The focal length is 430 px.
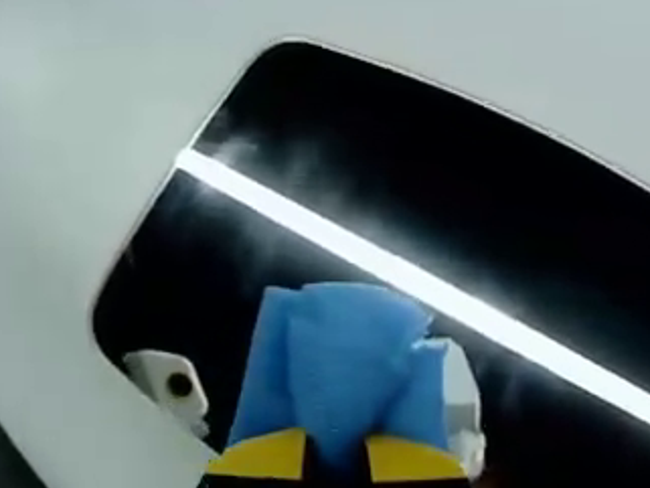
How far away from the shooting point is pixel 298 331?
0.351 feet

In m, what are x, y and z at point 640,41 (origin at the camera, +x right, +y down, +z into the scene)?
(0.156, -0.099, 0.150)

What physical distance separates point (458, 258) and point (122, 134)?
164 millimetres

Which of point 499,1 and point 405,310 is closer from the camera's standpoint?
point 405,310

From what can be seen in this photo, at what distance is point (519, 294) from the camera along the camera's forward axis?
128 millimetres

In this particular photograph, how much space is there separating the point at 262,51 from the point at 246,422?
0.15 m

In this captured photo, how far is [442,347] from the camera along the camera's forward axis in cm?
11.1

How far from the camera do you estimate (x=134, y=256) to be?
16.2 centimetres

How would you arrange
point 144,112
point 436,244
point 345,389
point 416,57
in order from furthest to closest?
point 144,112
point 416,57
point 436,244
point 345,389

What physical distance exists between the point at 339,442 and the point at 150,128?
162mm

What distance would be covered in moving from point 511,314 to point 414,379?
0.04m

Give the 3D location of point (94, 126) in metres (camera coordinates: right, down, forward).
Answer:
(-0.122, -0.062, 0.196)

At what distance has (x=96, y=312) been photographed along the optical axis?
0.16 metres

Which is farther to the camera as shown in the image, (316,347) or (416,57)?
(416,57)

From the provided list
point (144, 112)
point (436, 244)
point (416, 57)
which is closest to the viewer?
point (436, 244)

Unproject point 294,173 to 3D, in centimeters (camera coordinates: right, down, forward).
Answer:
(-1.1, -2.6, 15.7)

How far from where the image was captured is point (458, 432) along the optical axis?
4.46 inches

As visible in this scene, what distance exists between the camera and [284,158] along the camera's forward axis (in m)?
0.16

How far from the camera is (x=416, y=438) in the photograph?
104 millimetres

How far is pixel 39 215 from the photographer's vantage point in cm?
18.8

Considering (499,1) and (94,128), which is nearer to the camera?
(499,1)

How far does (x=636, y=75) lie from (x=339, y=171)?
147 millimetres

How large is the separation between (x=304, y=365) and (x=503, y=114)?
0.380 feet
